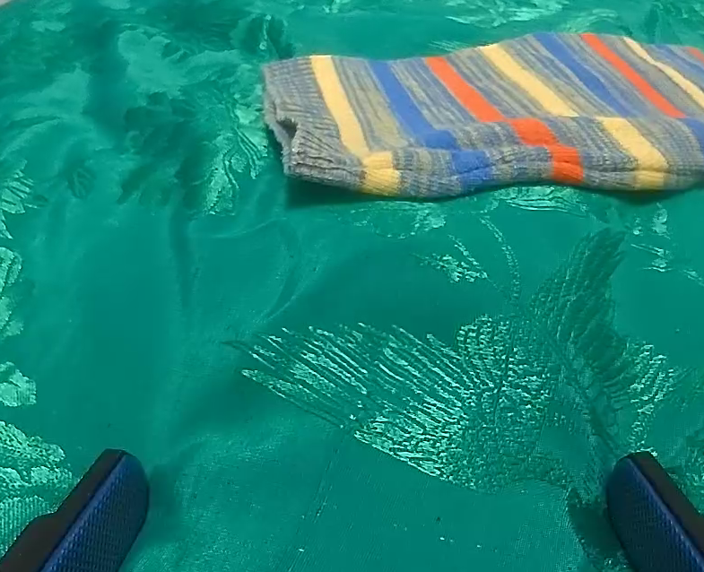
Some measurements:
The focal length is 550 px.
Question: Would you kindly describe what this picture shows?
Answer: A striped knitted item in grey, yellow, blue and red lies on a shiny green patterned cloth, with the two gripper fingertips visible at the lower corners.

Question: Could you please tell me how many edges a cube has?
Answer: A cube has 12 edges.

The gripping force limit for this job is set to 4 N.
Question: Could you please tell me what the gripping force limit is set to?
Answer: The gripping force limit is set to 4 N.

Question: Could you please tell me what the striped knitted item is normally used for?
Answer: Keeping part of the body warm

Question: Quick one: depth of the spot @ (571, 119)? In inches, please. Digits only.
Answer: 6.8

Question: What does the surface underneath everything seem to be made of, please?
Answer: Shiny woven fabric

